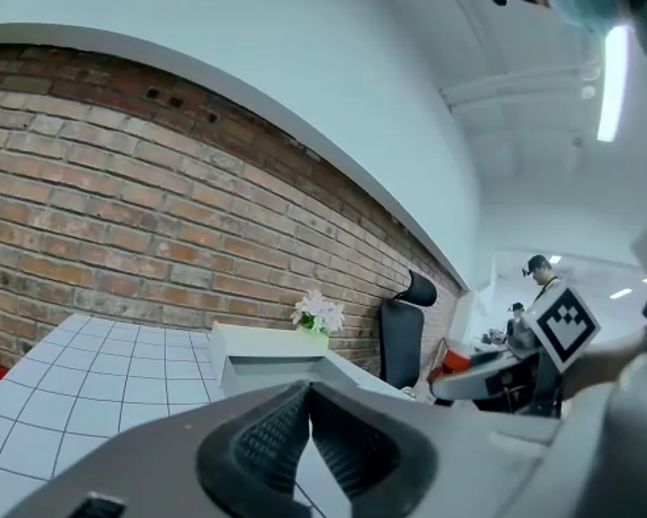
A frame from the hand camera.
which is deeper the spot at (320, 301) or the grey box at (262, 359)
It's the spot at (320, 301).
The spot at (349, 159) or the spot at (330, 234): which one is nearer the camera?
I'd say the spot at (349, 159).
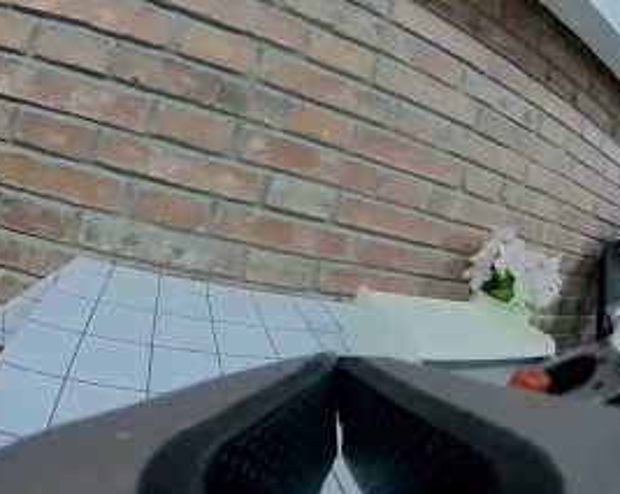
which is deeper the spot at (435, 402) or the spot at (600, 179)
It's the spot at (600, 179).
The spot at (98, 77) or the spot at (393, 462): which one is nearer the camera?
I'd say the spot at (393, 462).
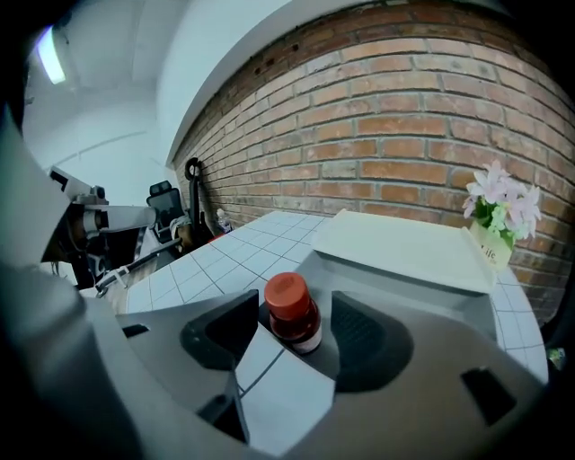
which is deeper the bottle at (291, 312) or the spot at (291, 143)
It's the spot at (291, 143).
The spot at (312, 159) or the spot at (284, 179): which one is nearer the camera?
I'd say the spot at (312, 159).
